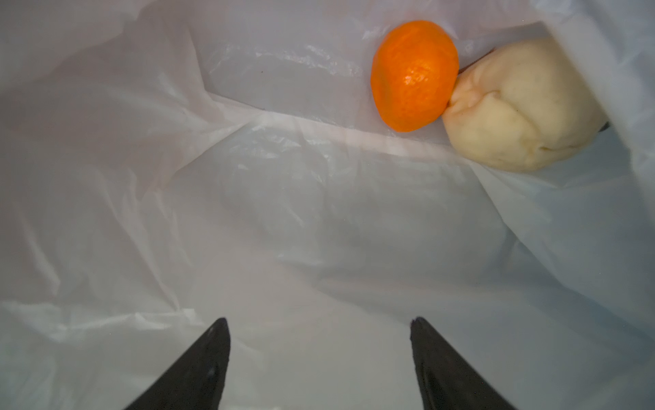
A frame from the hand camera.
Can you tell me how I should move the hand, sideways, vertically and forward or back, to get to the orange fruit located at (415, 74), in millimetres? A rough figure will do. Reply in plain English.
57 mm right, 90 mm up and 98 mm forward in the gripper frame.
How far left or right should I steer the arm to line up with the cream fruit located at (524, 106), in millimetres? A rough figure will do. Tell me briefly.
I'd say 105 mm right.
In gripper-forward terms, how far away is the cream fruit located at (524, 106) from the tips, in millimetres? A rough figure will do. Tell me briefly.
66 mm ahead.
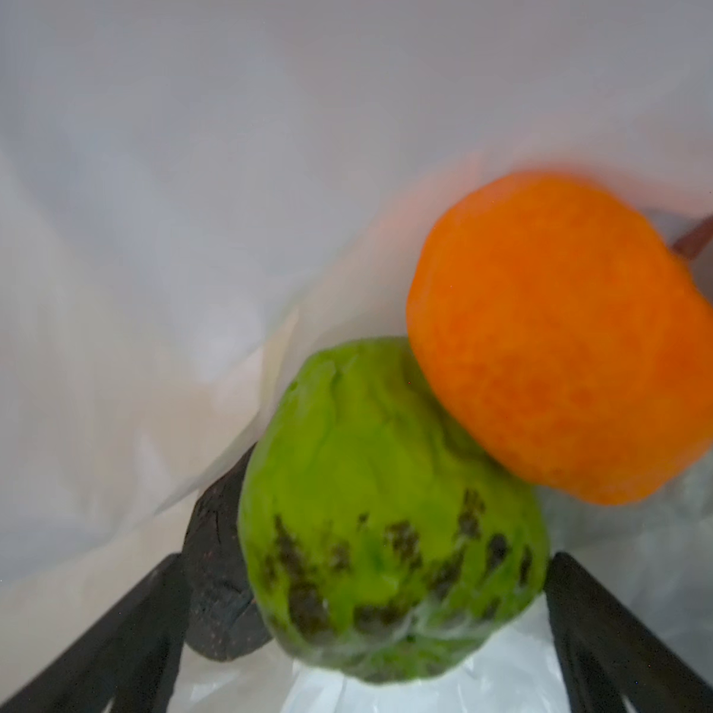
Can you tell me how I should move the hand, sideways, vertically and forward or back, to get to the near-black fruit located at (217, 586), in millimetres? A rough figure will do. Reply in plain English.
52 mm left, 40 mm down and 25 mm forward in the gripper frame.
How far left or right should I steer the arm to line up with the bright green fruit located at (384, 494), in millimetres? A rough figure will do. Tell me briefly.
I'd say 2 mm right.
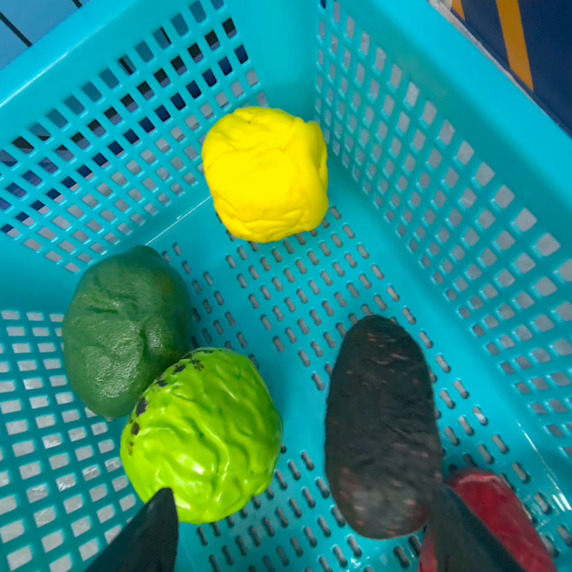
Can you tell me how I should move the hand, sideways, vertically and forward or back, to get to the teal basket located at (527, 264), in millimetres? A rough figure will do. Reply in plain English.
84 mm right, 38 mm up and 68 mm forward in the gripper frame.
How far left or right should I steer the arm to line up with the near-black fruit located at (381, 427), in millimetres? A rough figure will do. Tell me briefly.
I'd say 30 mm right.
